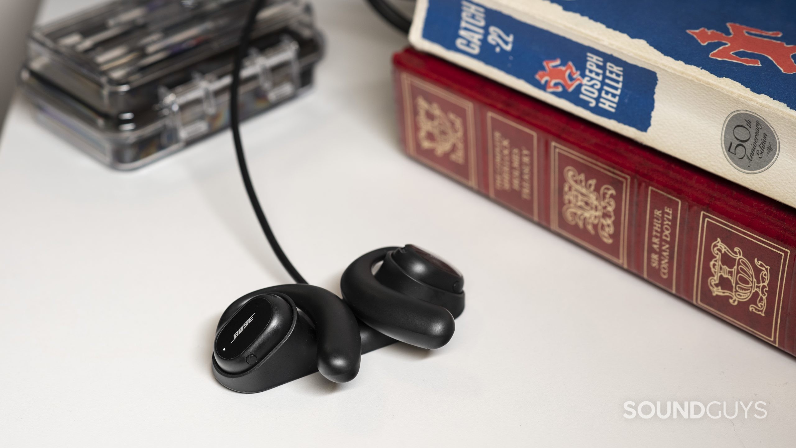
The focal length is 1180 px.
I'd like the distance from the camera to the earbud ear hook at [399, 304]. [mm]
around 485 mm
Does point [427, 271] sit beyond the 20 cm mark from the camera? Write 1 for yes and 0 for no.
1
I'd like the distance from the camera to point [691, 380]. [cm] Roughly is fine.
around 49 cm
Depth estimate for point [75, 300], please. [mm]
around 547 mm
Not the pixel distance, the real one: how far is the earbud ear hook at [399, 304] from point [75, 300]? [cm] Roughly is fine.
around 16 cm
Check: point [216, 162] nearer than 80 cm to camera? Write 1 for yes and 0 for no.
1
